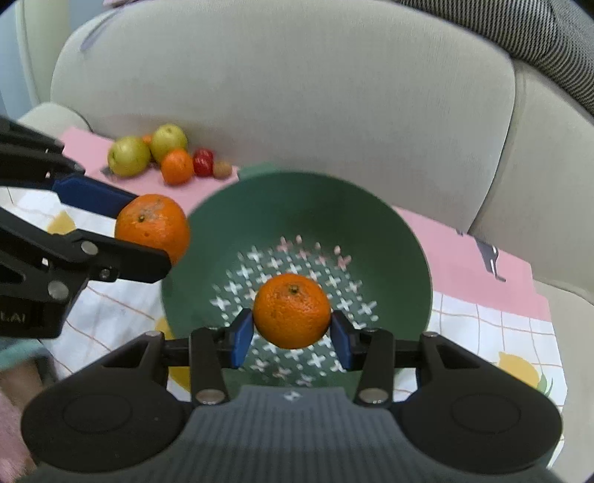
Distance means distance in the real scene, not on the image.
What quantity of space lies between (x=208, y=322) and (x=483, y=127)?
385 mm

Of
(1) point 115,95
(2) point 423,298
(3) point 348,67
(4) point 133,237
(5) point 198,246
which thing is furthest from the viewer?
(1) point 115,95

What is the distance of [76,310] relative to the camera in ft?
0.77

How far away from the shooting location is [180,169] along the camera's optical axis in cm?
33.2

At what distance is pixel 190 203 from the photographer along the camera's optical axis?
33.6 centimetres

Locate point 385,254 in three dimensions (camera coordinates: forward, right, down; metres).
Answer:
(0.245, 0.084, 0.004)

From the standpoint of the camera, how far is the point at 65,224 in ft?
0.90

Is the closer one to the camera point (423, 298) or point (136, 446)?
point (136, 446)

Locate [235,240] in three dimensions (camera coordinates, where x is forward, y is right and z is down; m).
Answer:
(0.263, -0.052, -0.009)

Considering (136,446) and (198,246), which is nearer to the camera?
(136,446)

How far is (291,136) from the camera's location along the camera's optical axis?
13.93 inches

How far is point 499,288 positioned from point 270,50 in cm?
42.2

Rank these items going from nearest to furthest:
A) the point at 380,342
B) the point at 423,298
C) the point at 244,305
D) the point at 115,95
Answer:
the point at 380,342 < the point at 423,298 < the point at 244,305 < the point at 115,95

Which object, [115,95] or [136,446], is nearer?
[136,446]

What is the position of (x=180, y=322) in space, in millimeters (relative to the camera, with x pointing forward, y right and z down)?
(179, -76, 49)

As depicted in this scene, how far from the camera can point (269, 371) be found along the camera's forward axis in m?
0.22

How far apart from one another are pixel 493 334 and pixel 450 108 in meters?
0.27

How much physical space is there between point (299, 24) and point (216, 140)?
20.8 cm

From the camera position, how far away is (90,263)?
3.20 inches

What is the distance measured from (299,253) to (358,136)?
16.8 cm

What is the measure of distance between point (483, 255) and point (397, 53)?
0.938 ft

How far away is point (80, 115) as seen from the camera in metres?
0.45

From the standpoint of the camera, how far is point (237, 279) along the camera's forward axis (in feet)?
0.88
